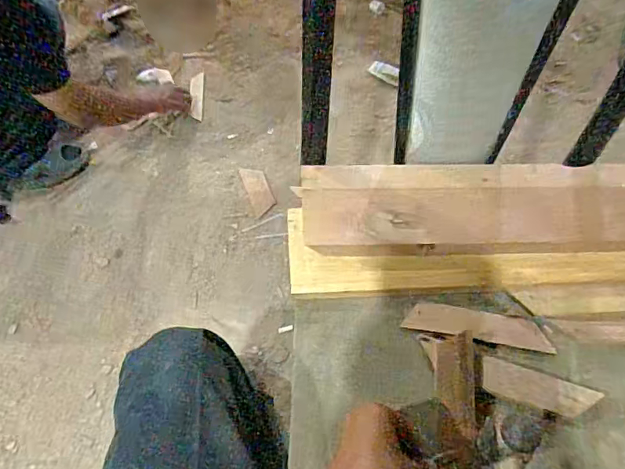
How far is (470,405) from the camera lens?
45.3cm

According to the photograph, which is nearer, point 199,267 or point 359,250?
point 359,250

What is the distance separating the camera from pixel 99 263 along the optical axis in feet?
3.290

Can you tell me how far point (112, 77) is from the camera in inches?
48.85

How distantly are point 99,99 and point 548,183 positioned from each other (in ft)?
3.407

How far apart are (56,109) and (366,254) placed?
36.54 inches

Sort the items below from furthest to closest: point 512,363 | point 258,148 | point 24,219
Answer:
point 258,148
point 24,219
point 512,363

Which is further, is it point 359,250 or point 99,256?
point 99,256

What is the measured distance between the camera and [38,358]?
88.5cm

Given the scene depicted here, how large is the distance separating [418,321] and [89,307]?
713 mm

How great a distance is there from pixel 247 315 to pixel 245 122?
52.6 centimetres

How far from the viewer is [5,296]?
94.0cm

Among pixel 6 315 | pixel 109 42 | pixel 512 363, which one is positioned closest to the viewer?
pixel 512 363

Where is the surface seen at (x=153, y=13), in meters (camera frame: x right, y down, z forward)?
(-0.455, -0.631, 1.368)

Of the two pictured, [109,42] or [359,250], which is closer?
[359,250]

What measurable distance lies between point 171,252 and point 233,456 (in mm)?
703

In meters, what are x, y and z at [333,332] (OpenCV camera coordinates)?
(0.022, 0.103, 0.504)

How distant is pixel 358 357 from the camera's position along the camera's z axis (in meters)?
0.497

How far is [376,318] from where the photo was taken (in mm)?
511

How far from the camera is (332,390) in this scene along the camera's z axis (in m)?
0.484

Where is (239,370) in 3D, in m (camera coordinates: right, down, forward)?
(-0.066, 0.123, 0.434)

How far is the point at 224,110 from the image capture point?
1244 millimetres
